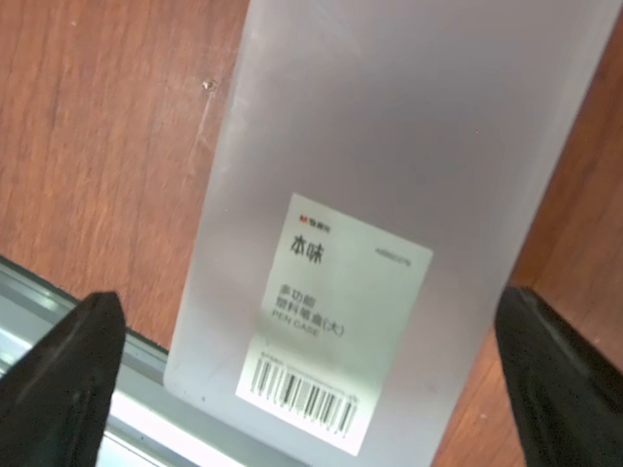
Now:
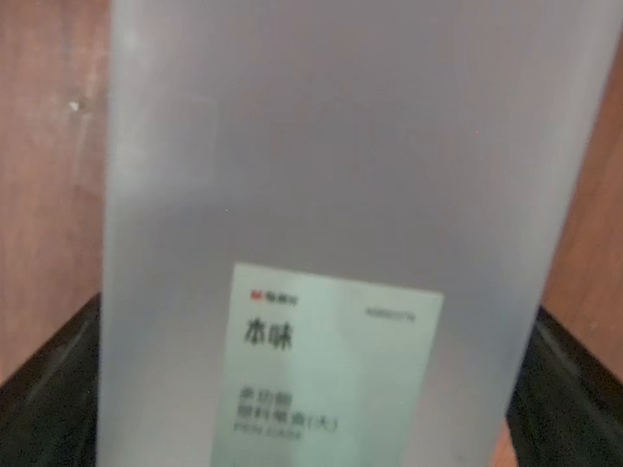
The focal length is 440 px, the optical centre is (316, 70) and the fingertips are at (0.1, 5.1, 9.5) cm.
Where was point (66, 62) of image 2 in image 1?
[205, 54]
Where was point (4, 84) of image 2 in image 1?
[164, 64]
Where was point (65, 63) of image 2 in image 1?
[204, 54]
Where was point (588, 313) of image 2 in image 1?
[592, 327]
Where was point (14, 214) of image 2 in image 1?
[155, 154]
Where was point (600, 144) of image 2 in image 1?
[606, 176]
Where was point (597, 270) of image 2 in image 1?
[601, 289]
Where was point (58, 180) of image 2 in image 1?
[187, 136]
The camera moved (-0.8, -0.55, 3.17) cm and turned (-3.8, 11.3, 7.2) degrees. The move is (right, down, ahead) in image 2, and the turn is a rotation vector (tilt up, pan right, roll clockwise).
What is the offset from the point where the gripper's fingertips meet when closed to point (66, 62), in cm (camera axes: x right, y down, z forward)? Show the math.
Match in image 1: (205, 54)
Lens distortion: small
Corrected for the turn = (205, 54) rotated by (3.8, -11.3, -7.2) degrees = (103, 43)
Disparity in x = 103 - 66 = 37 px
Pixels from centre = 103 - 316 = -213 px
Depth = (focal length · move right - pixels from centre · move ahead) / disparity = (440 · (-0.8) - (-213) · 3.17) / 37 = (-352 - (-675.21)) / 37 = 323.21 / 37 = 8.7 cm
Right of the camera = (x - centre x) · depth / focal length = (66 - 316) · 8.7 / 440 = -4.9 cm
Down from the camera = (y - centre y) · depth / focal length = (62 - 70) · 8.7 / 440 = -0.2 cm
Offset = (right, down, depth) - fingertips = (-4.9, -0.2, 8.7) - (0.1, 5.1, 9.5) = (-5.0, -5.3, -0.8) cm
Between the fingers? no
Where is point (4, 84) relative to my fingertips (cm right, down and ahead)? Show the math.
Match in image 1: (164, 64)
Lens distortion: small
Corrected for the turn = (164, 64) rotated by (3.8, -11.3, -7.2) degrees = (57, 60)
Disparity in x = 57 - 4 = 53 px
Pixels from centre = 57 - 316 = -259 px
Depth = (focal length · move right - pixels from centre · move ahead) / disparity = (440 · (-0.8) - (-259) · 3.17) / 53 = (-352 - (-821.03)) / 53 = 469.03 / 53 = 8.8 cm
Right of the camera = (x - centre x) · depth / focal length = (4 - 316) · 8.8 / 440 = -6.2 cm
Down from the camera = (y - centre y) · depth / focal length = (84 - 70) · 8.8 / 440 = 0.3 cm
Offset = (right, down, depth) - fingertips = (-6.2, 0.3, 8.8) - (0.1, 5.1, 9.5) = (-6.3, -4.8, -0.7) cm
Between the fingers? no
